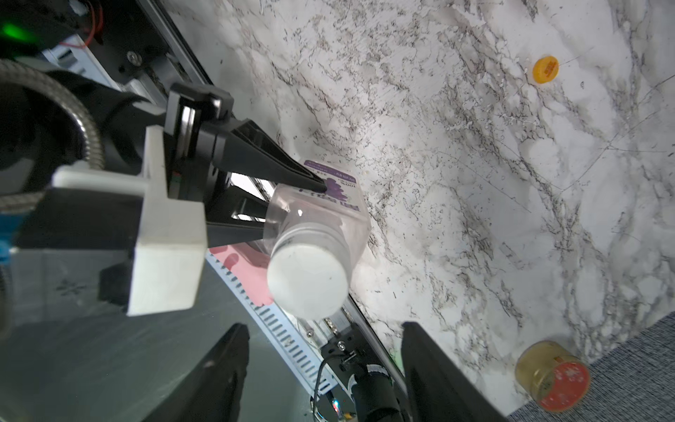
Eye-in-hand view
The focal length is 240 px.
Question: From the viewpoint of someone looking back toward the camera, is the orange cap at pixel column 545, row 71 left of the white cap at pixel column 310, row 268?
Answer: yes

Question: In image terms, which way, right or left, should the gripper shift to go from the orange cap at pixel column 545, row 71 over to the white cap at pixel column 310, row 268?
Answer: left

Question: With a depth crop keeping only points farther than some threshold, which of the white cap at pixel column 310, row 268 or the orange cap at pixel column 545, row 71 could be kept while the other is removed?
Answer: the orange cap

